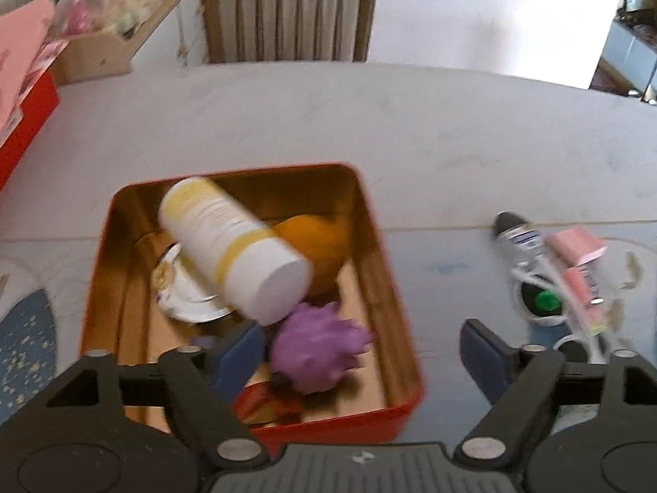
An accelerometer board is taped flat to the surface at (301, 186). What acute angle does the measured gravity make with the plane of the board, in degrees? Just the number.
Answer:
2
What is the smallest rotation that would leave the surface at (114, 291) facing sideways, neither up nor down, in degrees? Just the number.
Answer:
2
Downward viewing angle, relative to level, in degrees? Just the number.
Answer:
51
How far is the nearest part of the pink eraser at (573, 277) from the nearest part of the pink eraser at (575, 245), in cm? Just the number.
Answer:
1.0
